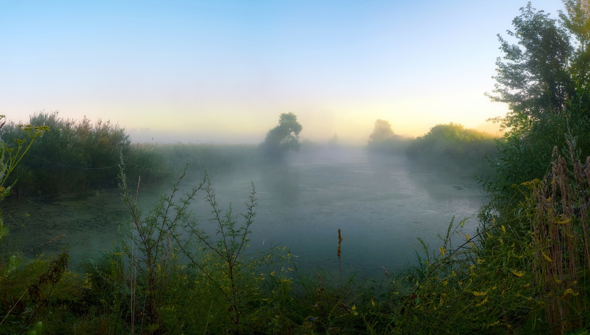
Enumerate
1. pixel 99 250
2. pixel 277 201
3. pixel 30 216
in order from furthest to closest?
pixel 277 201
pixel 30 216
pixel 99 250

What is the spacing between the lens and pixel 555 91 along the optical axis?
11031 millimetres

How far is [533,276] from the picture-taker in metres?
1.54

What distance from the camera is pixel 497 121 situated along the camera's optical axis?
14391mm

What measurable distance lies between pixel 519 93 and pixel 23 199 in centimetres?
1563

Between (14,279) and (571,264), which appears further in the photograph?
(14,279)

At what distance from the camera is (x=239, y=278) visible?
2.12 m

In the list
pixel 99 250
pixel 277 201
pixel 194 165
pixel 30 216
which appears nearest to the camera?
pixel 99 250

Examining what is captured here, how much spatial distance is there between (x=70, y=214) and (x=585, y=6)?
51.5 feet

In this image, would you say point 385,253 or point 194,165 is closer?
point 385,253

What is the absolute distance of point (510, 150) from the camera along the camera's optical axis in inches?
148

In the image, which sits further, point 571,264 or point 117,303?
point 117,303

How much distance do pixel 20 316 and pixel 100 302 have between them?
109cm

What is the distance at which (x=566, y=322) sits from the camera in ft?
4.84

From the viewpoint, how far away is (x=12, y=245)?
4.00 m

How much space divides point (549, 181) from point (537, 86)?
12254mm

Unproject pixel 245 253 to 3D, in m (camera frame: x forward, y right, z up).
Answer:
(4.30, -0.64, -1.11)

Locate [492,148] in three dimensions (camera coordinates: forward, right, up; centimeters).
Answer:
(1360, 807, 78)

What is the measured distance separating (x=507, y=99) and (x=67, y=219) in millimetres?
14704

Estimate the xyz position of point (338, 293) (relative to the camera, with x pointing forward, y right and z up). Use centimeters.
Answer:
(272, 36, -103)

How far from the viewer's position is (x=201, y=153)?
47.9 ft

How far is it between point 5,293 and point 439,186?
1031 centimetres

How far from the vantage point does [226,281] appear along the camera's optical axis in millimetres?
2082
